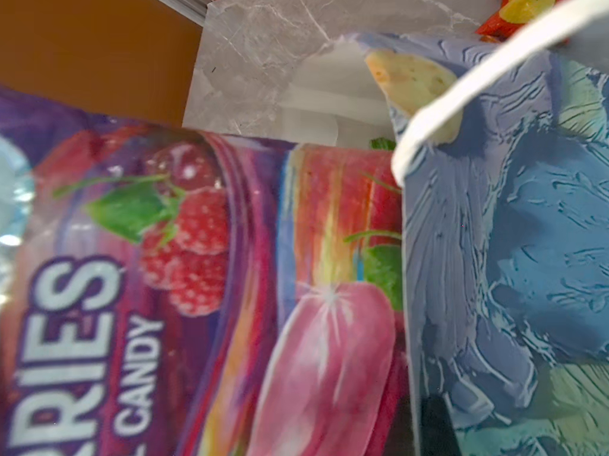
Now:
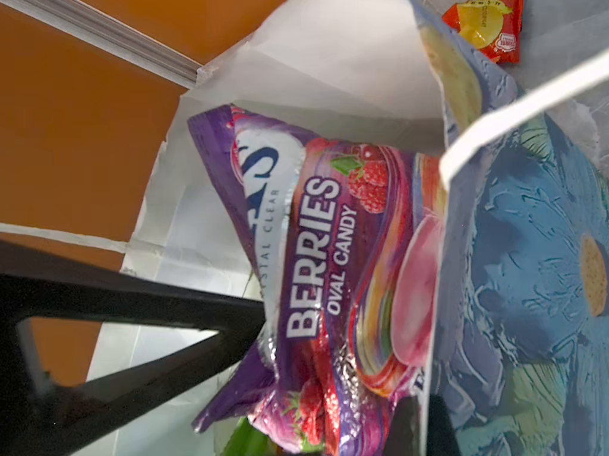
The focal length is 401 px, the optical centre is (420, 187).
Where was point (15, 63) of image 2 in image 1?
out of view
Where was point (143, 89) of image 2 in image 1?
[149, 17]
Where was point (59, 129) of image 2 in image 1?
[59, 50]
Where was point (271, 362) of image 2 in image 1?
moved
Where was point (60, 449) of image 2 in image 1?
moved
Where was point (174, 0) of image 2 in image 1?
out of view
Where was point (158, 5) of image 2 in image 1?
out of view
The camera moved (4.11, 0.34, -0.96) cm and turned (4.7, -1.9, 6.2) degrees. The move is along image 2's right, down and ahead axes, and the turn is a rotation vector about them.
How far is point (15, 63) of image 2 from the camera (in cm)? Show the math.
Match in image 1: out of view, so can't triangulate
Depth ~ 63.7 cm
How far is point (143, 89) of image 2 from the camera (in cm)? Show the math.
Match in image 1: (149, 17)
Lens distortion: small, but non-square pixels can throw off triangulation
Depth ~ 77.8 cm
